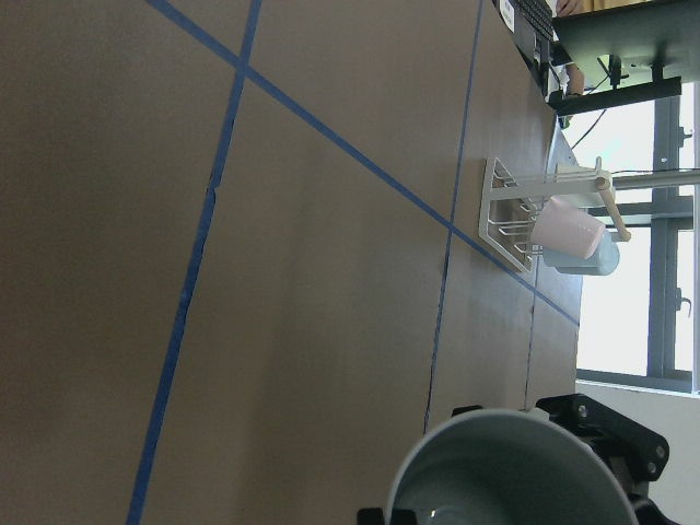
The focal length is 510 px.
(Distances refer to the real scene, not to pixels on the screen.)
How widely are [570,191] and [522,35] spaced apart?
0.509 m

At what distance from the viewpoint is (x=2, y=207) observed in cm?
26.8

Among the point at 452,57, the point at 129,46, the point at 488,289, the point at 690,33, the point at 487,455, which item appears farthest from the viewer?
the point at 690,33

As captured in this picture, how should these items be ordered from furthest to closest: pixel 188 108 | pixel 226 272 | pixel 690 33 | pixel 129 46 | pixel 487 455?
pixel 690 33 → pixel 226 272 → pixel 188 108 → pixel 129 46 → pixel 487 455

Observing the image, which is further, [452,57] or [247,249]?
[452,57]

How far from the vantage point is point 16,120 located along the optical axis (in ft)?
0.895

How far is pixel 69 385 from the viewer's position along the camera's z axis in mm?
296

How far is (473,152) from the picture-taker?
765mm

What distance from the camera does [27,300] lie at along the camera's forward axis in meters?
0.278

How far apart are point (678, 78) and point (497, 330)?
2.388 ft

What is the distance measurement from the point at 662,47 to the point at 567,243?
0.618 meters

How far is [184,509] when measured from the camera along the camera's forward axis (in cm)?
35.9

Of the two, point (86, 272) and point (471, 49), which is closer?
point (86, 272)

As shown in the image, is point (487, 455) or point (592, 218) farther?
point (592, 218)

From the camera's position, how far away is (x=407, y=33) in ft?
1.993

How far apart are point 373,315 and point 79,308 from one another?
12.37 inches

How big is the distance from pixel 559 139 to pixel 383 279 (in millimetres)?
798

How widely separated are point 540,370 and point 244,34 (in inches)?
35.43

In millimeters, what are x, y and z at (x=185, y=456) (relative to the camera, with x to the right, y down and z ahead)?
(-117, 135, 360)

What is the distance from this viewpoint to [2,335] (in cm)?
26.8

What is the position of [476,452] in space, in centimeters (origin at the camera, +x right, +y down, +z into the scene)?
(5.9, 8.8, 23.9)

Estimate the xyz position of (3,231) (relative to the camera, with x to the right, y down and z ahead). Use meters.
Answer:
(-0.184, -0.018, 0.268)

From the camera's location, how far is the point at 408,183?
612 millimetres
